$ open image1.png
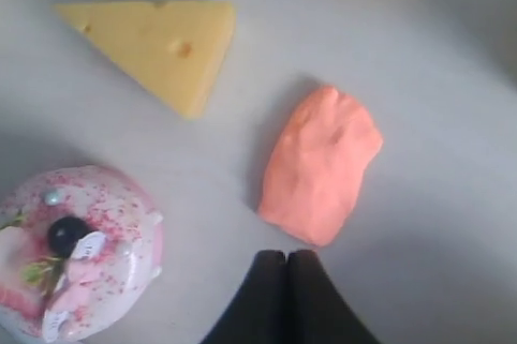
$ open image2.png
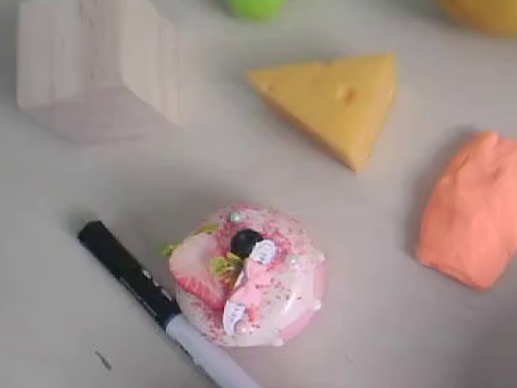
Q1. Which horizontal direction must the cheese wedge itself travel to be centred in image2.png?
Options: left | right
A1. left

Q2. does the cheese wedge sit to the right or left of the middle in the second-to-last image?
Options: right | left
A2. left

